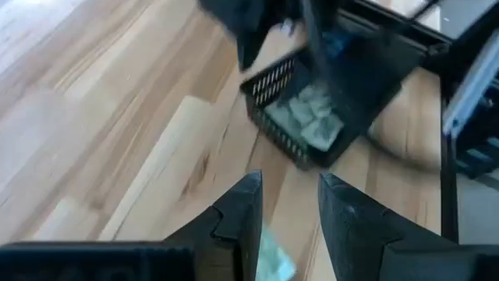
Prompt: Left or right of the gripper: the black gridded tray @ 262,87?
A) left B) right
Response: A

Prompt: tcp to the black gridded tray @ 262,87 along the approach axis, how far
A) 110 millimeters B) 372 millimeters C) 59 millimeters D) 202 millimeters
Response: D

